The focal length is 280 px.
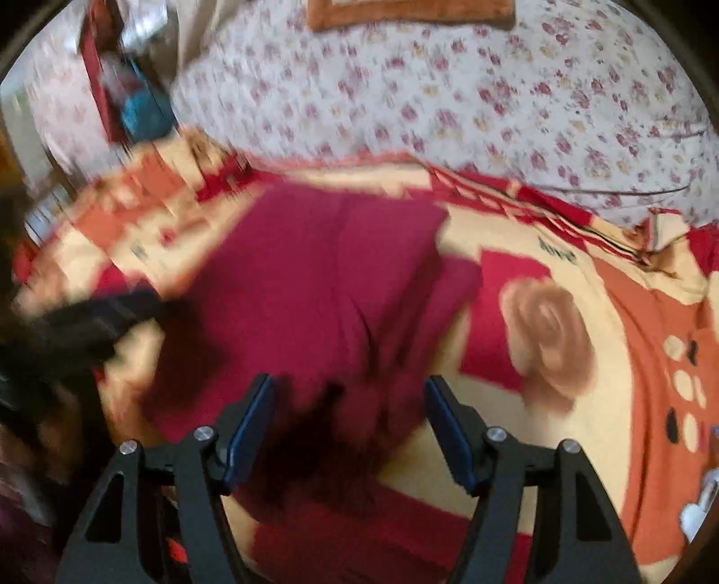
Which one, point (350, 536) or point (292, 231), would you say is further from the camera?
point (292, 231)

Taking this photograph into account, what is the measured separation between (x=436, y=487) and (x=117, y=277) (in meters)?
0.526

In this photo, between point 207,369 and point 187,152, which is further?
point 187,152

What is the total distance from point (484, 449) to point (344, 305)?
9.4cm

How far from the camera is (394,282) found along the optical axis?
148 mm

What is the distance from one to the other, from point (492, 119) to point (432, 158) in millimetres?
124

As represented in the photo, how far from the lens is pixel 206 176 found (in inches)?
19.33

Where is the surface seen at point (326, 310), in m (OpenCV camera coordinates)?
(-0.011, 0.002, 0.146)

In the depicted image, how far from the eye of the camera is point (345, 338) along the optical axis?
13.4cm

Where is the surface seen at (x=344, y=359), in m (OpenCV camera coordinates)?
(-0.002, 0.025, 0.131)

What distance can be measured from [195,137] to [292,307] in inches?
26.26

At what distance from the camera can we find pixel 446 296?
0.175 meters

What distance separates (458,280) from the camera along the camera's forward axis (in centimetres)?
18.9

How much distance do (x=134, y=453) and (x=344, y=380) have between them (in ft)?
0.322

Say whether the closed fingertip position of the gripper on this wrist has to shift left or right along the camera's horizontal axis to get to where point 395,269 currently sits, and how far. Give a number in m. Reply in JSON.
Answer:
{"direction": "right", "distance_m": 0.026}

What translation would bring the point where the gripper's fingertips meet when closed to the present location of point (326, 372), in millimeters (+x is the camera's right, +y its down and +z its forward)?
(-11, -5, 1)

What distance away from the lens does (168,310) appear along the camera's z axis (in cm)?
15.5

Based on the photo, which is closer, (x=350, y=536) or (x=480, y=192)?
(x=350, y=536)

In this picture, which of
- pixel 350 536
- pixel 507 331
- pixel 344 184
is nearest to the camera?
pixel 350 536

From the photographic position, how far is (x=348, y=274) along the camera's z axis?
0.152m

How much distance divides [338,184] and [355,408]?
386 mm

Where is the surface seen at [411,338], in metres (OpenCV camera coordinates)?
(0.037, 0.018, 0.157)

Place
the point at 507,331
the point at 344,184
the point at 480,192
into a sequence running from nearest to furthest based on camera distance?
1. the point at 507,331
2. the point at 480,192
3. the point at 344,184

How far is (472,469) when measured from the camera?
0.063 m

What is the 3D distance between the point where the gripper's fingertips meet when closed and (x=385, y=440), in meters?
0.045

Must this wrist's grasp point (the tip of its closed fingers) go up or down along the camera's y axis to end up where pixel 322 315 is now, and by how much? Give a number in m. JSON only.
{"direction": "up", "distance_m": 0.032}

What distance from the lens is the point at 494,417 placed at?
0.150m
